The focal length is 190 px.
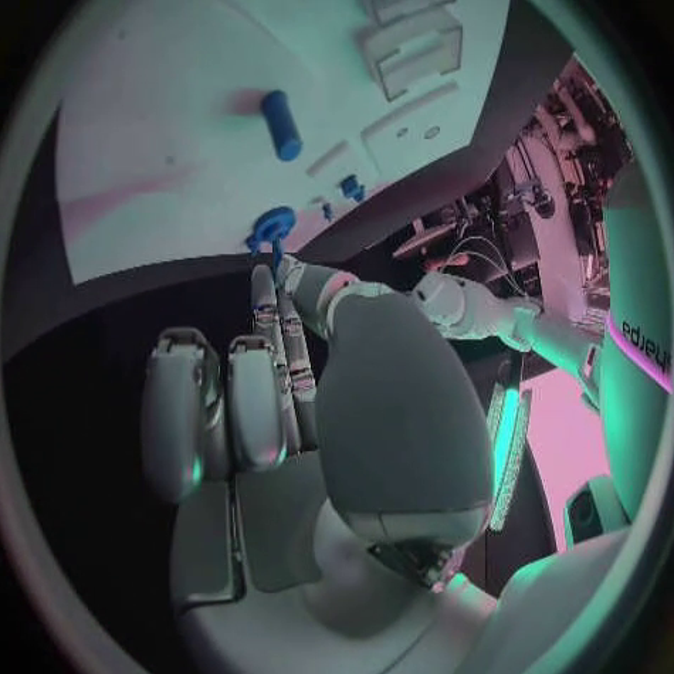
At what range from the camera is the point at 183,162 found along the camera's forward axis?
86mm

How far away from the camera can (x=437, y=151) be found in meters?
0.222

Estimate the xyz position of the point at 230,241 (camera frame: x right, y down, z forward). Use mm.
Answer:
(-153, -110, 238)

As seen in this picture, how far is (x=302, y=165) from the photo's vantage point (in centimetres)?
16.7

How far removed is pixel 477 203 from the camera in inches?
21.43

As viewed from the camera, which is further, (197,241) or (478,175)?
(478,175)

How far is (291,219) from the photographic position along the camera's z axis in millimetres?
250

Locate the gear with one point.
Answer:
(271, 223)

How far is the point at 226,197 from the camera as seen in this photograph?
15.2 cm

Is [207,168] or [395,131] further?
[395,131]

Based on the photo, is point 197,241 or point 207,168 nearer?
point 207,168

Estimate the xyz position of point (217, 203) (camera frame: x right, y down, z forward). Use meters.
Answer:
(-0.118, -0.107, 0.151)

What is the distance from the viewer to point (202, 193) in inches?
4.95

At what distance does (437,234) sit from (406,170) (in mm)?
1520

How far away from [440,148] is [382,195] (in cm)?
13.6

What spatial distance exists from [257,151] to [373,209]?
1.053 feet

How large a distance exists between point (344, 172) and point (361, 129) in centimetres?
6.0

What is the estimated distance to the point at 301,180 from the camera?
19.2 centimetres
